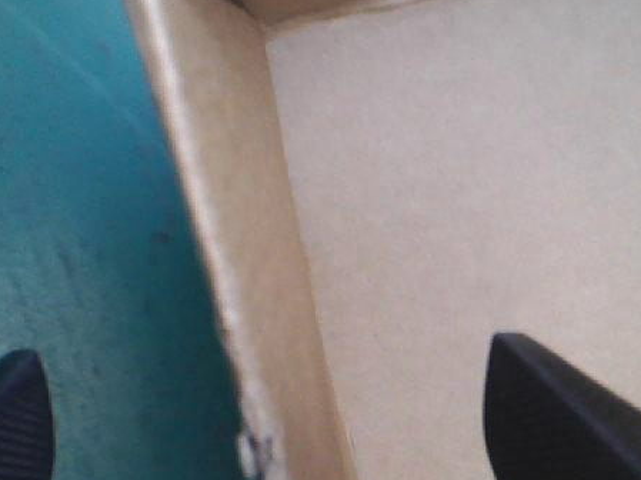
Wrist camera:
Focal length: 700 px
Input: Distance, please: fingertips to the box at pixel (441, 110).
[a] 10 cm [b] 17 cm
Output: [a] 10 cm
